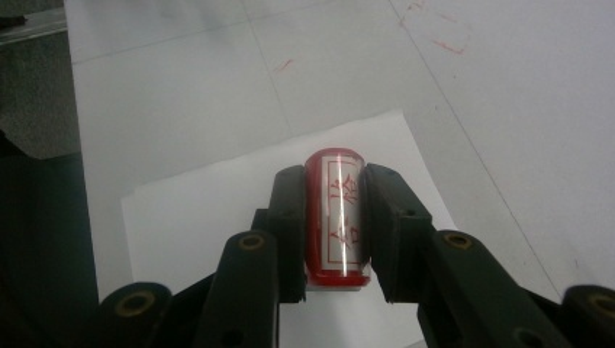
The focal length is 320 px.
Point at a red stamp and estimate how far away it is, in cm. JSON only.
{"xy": [334, 213], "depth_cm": 9.4}
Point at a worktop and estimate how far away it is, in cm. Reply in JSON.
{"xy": [508, 87], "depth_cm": 18.5}
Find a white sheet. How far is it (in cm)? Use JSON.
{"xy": [211, 202], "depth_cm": 15.3}
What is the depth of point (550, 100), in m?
0.183
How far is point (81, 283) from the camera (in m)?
0.241
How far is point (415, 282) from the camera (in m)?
0.076
